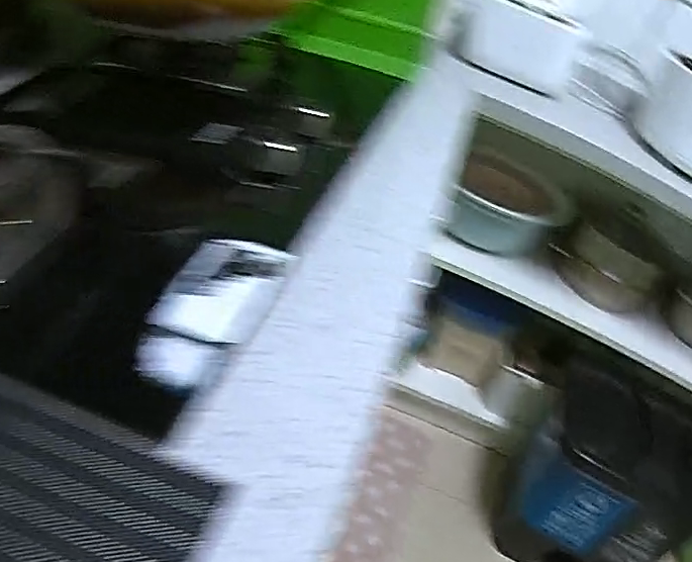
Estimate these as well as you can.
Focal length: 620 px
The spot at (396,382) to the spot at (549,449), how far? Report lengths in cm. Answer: The distance is about 41.6 cm.
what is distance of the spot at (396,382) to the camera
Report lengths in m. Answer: Around 1.390 m.
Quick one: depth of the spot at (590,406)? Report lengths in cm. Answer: Roughly 106.6 cm.
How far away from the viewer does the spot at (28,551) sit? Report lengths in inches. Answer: 9.3 in from the camera.
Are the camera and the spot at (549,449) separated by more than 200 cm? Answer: No.
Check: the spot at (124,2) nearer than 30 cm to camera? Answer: No.
